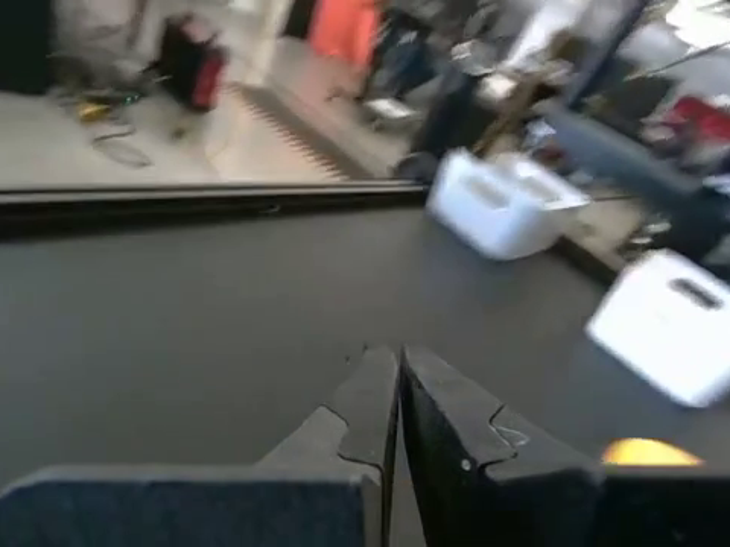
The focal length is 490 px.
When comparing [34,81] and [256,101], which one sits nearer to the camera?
[34,81]

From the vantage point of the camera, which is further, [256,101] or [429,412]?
[256,101]

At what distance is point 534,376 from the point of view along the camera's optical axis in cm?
40.9

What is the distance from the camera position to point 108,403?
22.2cm

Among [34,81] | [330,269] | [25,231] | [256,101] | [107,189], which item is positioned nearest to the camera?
[25,231]

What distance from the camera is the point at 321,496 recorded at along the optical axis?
4.0cm

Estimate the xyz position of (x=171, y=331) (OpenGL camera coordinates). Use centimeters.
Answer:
(-10.9, -3.3, -27.4)

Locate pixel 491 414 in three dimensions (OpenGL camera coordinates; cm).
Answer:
(2.0, -2.3, -7.9)

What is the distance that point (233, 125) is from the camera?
119.91 inches

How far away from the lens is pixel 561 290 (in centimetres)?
59.7

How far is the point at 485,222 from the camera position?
0.590 meters

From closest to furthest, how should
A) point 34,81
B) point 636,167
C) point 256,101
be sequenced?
point 636,167
point 34,81
point 256,101

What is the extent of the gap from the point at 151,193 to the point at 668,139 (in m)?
1.072

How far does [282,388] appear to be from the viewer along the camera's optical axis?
0.274 metres

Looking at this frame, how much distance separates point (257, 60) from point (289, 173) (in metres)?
2.152

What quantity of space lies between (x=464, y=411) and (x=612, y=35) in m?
1.137

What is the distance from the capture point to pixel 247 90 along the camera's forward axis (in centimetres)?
374.4

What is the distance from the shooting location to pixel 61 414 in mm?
208

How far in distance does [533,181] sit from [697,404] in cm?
36.9

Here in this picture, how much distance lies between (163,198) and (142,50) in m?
3.336

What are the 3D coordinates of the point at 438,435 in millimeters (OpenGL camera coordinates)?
(12, -27, -81)

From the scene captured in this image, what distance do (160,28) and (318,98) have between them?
1.416m

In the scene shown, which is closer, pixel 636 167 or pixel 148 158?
pixel 636 167
